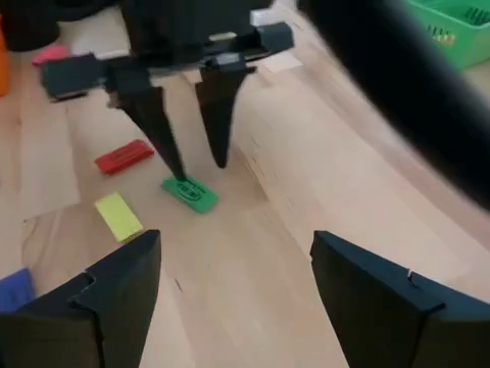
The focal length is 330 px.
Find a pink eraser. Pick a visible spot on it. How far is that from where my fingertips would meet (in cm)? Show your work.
Where the fingertips would meet: pixel (241, 242), depth ≈ 10.9 cm
Pink eraser: pixel (51, 50), depth ≈ 44.4 cm
Forward = object depth − fingertip depth = 44.4 − 10.9 = 33.5 cm
Right of the fingertips ≈ -22.2 cm
Down from the fingertips ≈ -20.0 cm
Distance = √(forward² + right² + down²) = √(33.5² + (-22.2)² + (-20.0)²) = 44.9 cm
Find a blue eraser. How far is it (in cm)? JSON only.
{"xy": [12, 289], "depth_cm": 21.4}
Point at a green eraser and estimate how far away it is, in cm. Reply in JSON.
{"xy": [187, 190], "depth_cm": 26.6}
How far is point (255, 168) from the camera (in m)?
0.282
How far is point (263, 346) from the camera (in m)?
0.188
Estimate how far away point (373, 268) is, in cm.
7.7
